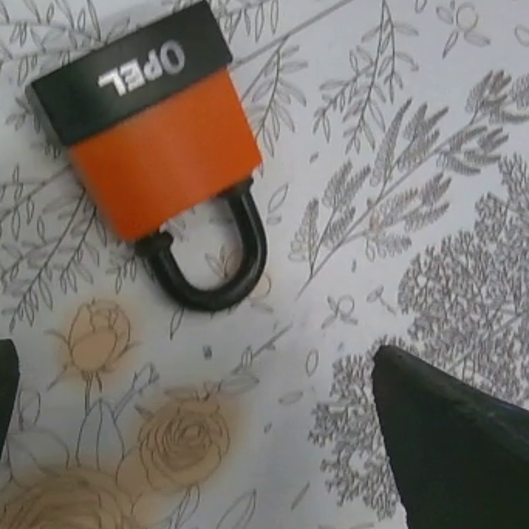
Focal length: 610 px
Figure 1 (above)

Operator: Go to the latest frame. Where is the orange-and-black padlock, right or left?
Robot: left
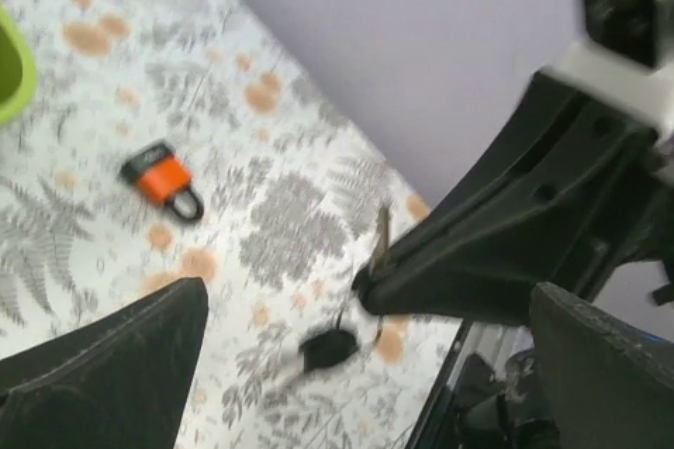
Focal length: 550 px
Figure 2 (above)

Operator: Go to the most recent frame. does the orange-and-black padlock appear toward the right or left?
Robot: left
